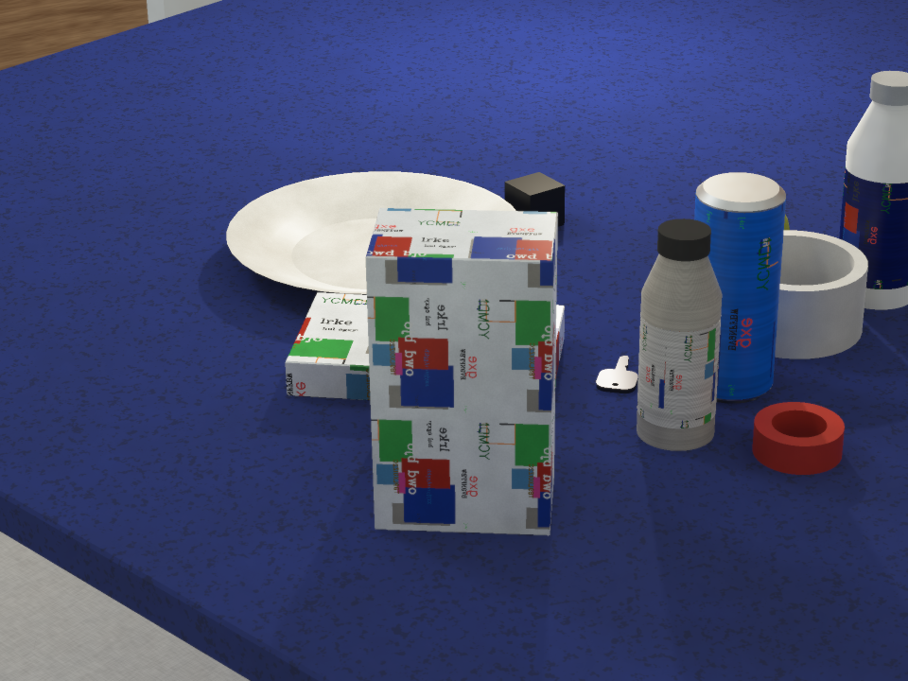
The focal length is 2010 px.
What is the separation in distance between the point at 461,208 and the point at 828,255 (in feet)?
0.921

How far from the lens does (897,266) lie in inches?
52.34

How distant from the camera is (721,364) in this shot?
1217mm

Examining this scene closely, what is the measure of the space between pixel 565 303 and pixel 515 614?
36.3 centimetres

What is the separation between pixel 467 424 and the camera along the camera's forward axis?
3.525 ft

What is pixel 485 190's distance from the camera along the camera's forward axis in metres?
1.473

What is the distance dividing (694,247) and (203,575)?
327 millimetres

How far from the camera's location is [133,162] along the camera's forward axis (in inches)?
62.50

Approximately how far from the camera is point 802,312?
126.7cm

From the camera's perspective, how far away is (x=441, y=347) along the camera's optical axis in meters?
1.054

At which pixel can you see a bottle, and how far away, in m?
(679, 340), 1.149 m

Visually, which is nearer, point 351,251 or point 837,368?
point 837,368

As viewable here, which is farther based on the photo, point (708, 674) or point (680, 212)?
point (680, 212)

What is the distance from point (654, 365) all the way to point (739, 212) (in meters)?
0.102

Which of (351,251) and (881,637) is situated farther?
(351,251)

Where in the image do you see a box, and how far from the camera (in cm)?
(462,369), 105.9 cm

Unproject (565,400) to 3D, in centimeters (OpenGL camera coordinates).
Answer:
(6.8, -3.7, -123.8)

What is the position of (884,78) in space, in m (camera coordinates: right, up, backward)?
(0.277, 0.168, -1.296)

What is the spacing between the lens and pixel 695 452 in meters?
1.181
